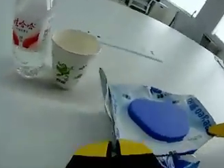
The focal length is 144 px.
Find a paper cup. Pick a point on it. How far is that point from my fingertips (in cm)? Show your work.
Where the fingertips would meet: pixel (110, 132), depth: about 12.4 cm
Paper cup: pixel (69, 57), depth: about 18.3 cm
Ahead = object depth - fingertip depth = 18.3 - 12.4 = 5.9 cm
Right of the fingertips: about -5.5 cm
Down from the fingertips: about -7.6 cm
Distance = sqrt(ahead^2 + right^2 + down^2) = sqrt(5.9^2 + (-5.5)^2 + (-7.6)^2) = 11.1 cm
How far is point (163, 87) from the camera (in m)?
0.36
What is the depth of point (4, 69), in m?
0.20
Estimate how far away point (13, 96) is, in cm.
17.9
